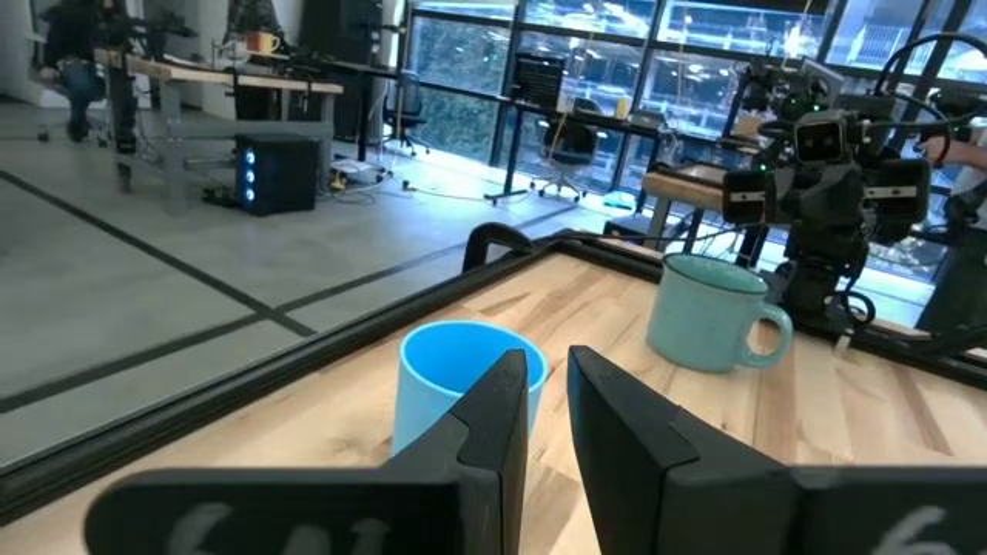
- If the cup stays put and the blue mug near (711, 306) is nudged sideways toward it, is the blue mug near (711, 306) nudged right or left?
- left
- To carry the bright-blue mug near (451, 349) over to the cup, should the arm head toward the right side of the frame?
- no
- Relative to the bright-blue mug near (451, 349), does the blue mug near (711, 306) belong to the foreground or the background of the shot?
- the background
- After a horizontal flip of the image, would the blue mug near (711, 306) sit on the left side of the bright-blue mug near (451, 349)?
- yes
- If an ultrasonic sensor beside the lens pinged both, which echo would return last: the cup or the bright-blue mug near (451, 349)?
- the cup
